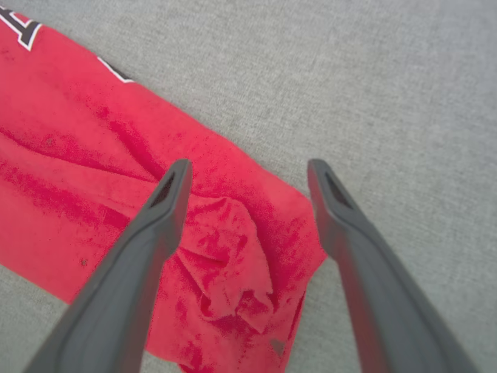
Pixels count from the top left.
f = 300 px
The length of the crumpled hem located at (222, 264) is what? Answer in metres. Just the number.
0.063
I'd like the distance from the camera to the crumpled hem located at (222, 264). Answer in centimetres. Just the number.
15.2
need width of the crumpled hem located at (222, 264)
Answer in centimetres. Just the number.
4.0
